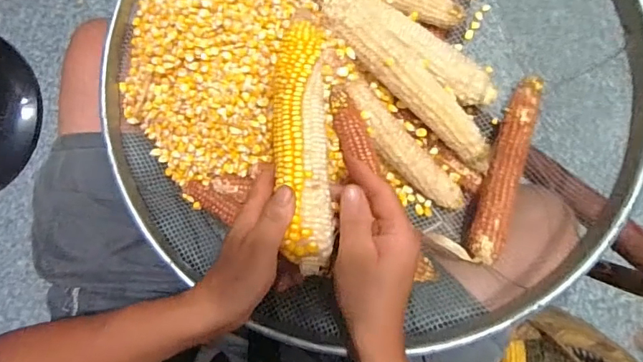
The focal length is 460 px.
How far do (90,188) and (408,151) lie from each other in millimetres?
329

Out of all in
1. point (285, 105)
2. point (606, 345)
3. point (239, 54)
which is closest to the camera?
point (285, 105)

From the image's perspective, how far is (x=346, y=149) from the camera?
463mm

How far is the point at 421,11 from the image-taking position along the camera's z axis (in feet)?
1.59

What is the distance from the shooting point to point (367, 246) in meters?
0.37

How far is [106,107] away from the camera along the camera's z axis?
1.367ft

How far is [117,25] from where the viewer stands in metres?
0.43

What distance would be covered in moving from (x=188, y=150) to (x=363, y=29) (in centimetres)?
21.4

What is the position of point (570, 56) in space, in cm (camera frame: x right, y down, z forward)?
(47.1, -24.5, 96.1)

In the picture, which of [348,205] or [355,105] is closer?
[348,205]

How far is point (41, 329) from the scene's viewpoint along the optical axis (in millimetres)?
350

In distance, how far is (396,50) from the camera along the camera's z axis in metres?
0.45

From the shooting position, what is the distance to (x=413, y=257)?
37.4 cm

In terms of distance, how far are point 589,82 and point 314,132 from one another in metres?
0.77

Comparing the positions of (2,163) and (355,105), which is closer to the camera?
(355,105)

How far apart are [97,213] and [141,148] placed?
81 mm

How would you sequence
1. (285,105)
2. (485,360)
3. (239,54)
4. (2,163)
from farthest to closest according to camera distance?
(2,163)
(485,360)
(239,54)
(285,105)

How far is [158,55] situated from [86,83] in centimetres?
8.2

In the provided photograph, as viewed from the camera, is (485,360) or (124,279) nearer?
(124,279)

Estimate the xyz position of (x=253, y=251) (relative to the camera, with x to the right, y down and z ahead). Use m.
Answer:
(-0.055, 0.054, 0.353)

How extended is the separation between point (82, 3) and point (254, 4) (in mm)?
612

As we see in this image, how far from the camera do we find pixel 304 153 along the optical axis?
0.39 meters

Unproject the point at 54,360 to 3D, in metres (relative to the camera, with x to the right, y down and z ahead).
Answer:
(-0.212, 0.143, 0.340)
